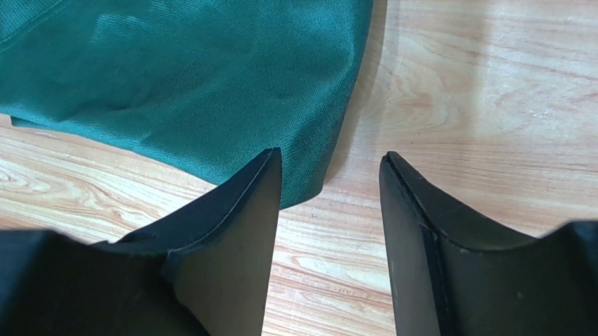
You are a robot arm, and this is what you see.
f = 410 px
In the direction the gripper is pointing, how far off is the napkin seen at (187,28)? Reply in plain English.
0.075 metres along the approach axis.
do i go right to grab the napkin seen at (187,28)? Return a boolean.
False
